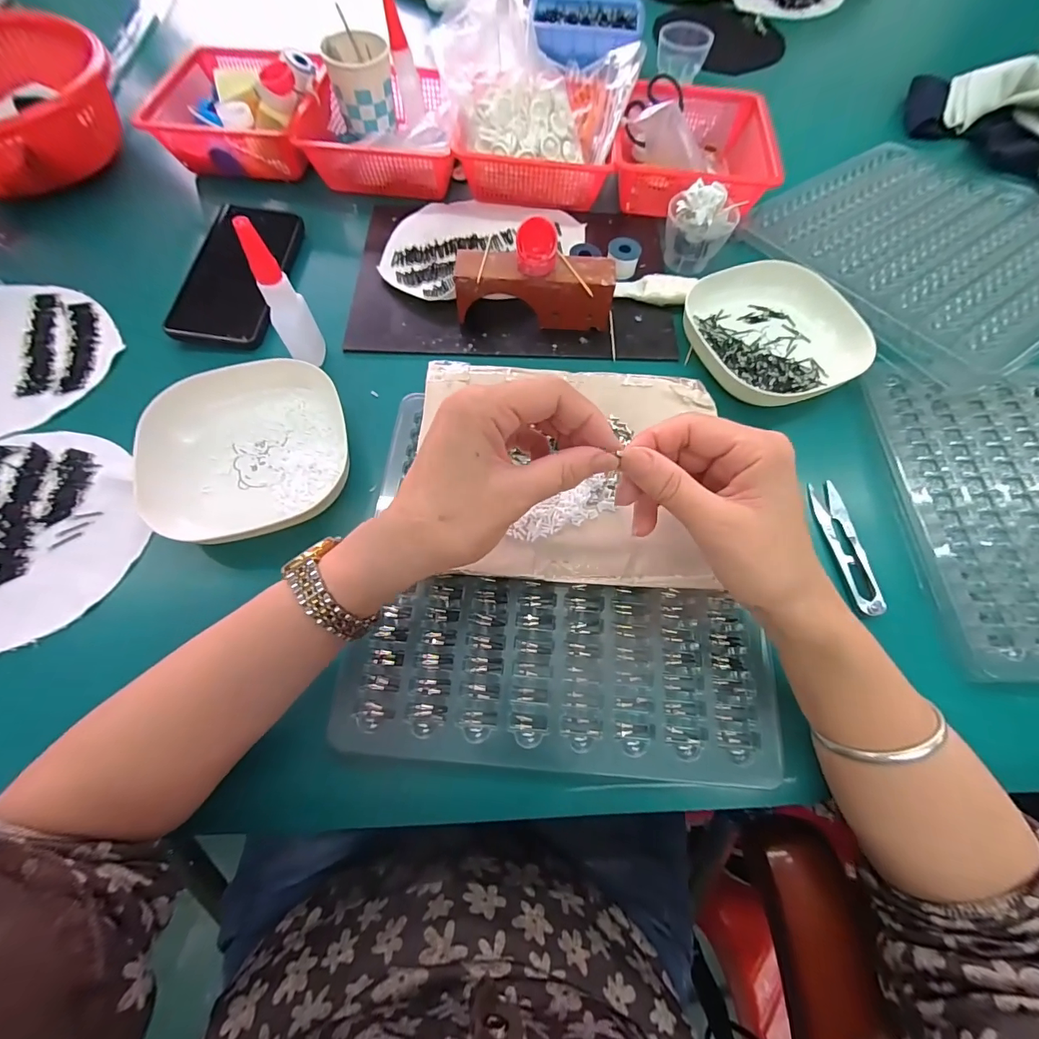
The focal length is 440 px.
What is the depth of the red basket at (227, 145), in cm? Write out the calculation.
Edge pixels: (133, 115), (301, 115)
Real span ≈ 18.1 cm
Span in pixels = 301 − 133 = 168 px
Depth = focal length × real span / span in pixels = 440 × 18.1 / 168 = 47.4 cm
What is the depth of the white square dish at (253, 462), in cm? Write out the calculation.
Edge pixels: (133, 451), (349, 451)
Real span ≈ 16.0 cm
Span in pixels = 349 − 133 = 216 px
Depth = focal length × real span / span in pixels = 440 × 16.0 / 216 = 32.6 cm
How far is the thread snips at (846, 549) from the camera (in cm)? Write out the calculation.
Edge pixels: (810, 485), (872, 617)
Real span ≈ 10.8 cm
Span in pixels = √((872 − 810)² + (617 − 485)²) = 146 px
Depth = focal length × real span / span in pixels = 440 × 10.8 / 146 = 32.5 cm
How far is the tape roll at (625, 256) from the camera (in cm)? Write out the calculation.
Edge pixels: (624, 236), (624, 281)
Real span ≈ 4.3 cm
Span in pixels = 281 − 236 = 45 px
Depth = focal length × real span / span in pixels = 440 × 4.3 / 45 = 42.0 cm
